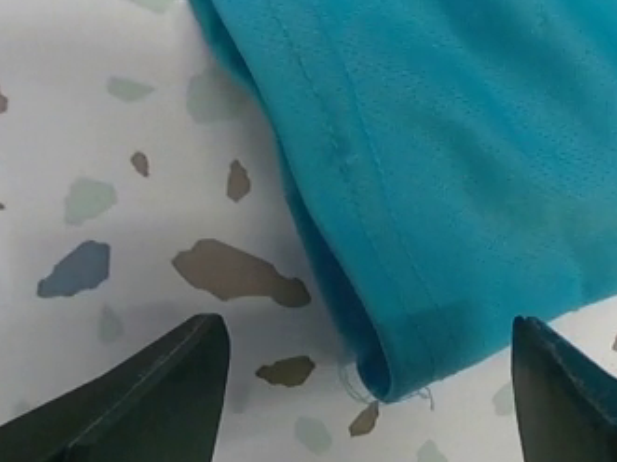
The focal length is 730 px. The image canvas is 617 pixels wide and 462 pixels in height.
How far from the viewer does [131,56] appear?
0.147 m

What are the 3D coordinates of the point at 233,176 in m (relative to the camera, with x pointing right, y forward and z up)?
(-0.015, 0.157, 0.012)

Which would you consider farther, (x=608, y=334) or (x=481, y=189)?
(x=608, y=334)

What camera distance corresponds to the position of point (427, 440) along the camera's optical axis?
0.613 feet

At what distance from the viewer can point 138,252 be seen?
0.514ft

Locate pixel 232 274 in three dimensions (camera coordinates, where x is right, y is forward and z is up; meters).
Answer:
(-0.016, 0.163, -0.009)

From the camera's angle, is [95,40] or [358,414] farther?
[358,414]

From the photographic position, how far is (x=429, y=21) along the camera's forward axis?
0.153m

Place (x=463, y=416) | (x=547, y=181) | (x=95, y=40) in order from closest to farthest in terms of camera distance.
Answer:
(x=95, y=40), (x=547, y=181), (x=463, y=416)

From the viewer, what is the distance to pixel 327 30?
0.149m

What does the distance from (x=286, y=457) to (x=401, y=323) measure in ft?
0.144

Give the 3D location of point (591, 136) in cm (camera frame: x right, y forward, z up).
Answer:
(6.7, 16.5, 2.2)

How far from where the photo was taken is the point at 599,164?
166mm

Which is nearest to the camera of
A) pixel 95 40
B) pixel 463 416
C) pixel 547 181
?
pixel 95 40

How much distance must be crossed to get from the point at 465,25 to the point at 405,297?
2.45 inches

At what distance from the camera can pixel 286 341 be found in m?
0.170

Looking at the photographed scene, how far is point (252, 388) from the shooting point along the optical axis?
171 mm

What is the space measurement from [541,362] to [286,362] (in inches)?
2.83

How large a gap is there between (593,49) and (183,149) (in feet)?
0.310

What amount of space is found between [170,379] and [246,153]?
0.059m

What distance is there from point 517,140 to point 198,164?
7.1 cm

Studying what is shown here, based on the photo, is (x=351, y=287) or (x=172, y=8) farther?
(x=351, y=287)

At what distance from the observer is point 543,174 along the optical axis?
164 millimetres
